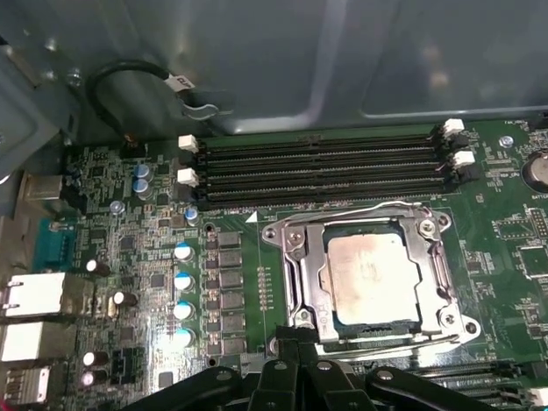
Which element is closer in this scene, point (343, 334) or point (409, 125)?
point (343, 334)

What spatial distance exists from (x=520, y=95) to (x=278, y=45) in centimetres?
14.7

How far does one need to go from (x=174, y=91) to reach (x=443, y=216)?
6.23 inches

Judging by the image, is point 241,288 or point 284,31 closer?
point 284,31

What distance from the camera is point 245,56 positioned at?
0.161 m

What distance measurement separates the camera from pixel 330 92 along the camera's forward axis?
18.5 centimetres

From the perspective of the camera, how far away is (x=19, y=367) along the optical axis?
0.145 m

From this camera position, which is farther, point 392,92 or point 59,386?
point 392,92

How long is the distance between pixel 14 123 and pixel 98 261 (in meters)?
0.072

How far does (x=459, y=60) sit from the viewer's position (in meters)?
0.170

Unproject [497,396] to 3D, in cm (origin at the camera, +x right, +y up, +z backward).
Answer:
(10.2, -8.7, -15.5)

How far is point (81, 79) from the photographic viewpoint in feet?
0.518

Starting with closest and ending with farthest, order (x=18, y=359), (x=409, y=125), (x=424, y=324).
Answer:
(x=18, y=359)
(x=424, y=324)
(x=409, y=125)

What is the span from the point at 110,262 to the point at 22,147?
0.069 metres

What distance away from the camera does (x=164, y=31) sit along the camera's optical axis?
0.476ft

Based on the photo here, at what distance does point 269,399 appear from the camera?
89 millimetres

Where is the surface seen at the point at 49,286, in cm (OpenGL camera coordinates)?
(-9.6, -3.4, -14.6)

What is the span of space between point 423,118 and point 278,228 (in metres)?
0.112

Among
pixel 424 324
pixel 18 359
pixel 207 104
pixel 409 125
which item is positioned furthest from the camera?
pixel 409 125

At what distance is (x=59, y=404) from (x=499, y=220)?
0.240m

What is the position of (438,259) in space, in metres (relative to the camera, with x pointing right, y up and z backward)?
(0.085, -0.028, -0.178)

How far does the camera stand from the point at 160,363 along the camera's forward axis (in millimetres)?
163

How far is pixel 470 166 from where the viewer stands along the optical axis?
0.186m
